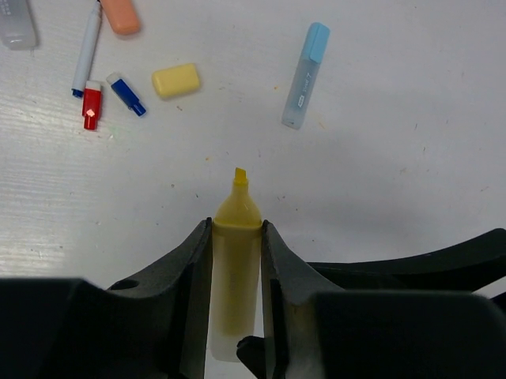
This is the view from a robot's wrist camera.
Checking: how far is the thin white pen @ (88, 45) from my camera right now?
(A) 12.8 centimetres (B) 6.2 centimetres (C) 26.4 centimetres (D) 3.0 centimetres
(C) 26.4 centimetres

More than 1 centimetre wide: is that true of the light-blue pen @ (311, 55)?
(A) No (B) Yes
(B) Yes

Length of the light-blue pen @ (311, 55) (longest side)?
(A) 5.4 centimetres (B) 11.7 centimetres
(B) 11.7 centimetres

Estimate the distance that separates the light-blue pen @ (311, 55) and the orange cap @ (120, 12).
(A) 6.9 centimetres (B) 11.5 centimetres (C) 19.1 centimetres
(C) 19.1 centimetres

